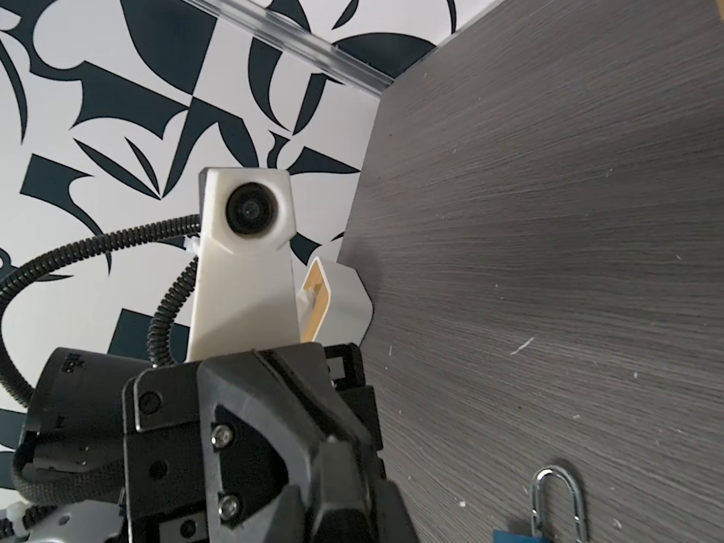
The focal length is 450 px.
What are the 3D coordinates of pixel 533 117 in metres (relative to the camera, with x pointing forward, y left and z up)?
(0.386, -0.145, 0.124)

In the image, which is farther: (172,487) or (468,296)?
(468,296)

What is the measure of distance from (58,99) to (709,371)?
77.8 centimetres

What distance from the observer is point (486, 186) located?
1.379ft

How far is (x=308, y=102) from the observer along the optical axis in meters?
0.775

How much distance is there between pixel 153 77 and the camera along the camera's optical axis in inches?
26.59

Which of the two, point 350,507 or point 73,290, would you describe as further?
point 73,290

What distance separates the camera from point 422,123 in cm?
58.5

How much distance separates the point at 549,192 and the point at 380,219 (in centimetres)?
29.5

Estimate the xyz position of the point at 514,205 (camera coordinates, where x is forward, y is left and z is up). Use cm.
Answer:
(37.8, -12.5, 5.2)

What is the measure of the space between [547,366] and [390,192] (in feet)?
1.165

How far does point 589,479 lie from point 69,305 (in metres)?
0.672

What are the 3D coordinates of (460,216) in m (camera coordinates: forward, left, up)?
(0.446, -0.095, 0.051)

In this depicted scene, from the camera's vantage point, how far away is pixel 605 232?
0.294 meters

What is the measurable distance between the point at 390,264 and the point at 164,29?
0.505 m

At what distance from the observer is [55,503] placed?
216 millimetres

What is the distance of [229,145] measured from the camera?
0.724 metres

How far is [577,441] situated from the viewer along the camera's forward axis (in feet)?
0.898

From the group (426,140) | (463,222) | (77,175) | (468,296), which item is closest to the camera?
(468,296)

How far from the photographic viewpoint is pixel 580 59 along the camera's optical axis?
356mm

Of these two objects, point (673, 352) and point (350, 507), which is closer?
point (350, 507)

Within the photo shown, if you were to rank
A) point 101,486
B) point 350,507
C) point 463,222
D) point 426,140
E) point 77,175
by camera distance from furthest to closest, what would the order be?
1. point 77,175
2. point 426,140
3. point 463,222
4. point 101,486
5. point 350,507

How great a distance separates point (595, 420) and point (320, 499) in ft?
0.769
